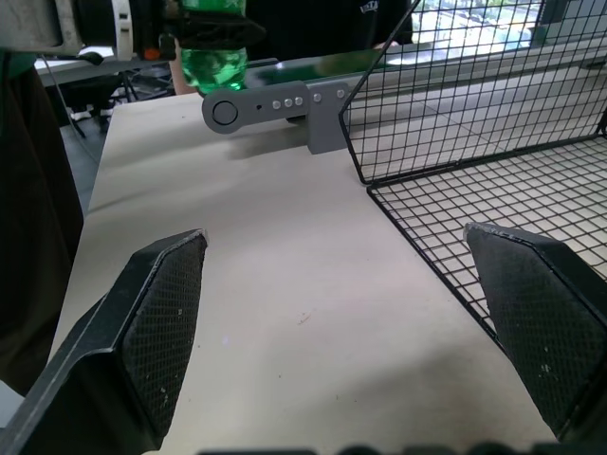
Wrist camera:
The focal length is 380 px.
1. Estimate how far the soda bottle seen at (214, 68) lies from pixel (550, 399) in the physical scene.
335 mm
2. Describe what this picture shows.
A wide-open black gripper faces a pale tabletop with a black wire mesh basket on the right, while a green bottle, a grey device and a person in dark clothing are visible toward the back.
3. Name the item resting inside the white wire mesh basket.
The wire mesh is black, not white.
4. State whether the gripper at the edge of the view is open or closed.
It is open.
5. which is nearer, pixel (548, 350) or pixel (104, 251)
Pixel (548, 350)
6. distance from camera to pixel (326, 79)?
354 mm
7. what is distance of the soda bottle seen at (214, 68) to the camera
329 mm
